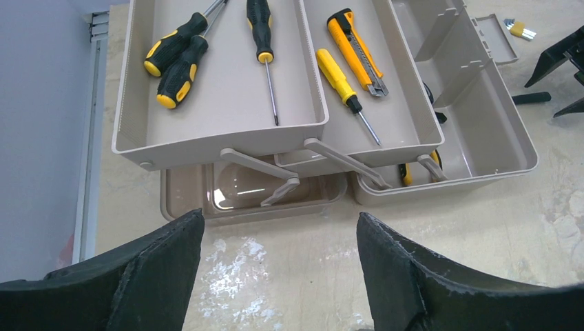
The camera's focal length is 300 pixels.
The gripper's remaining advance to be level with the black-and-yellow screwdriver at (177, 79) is 15.8 cm.
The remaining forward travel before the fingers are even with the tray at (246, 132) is 9.0 cm.
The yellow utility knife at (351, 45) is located 29.5 cm from the end effector's fingertips.
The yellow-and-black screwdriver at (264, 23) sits 22.6 cm from the gripper's fingertips.
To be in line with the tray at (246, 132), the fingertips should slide 3.0 cm left.
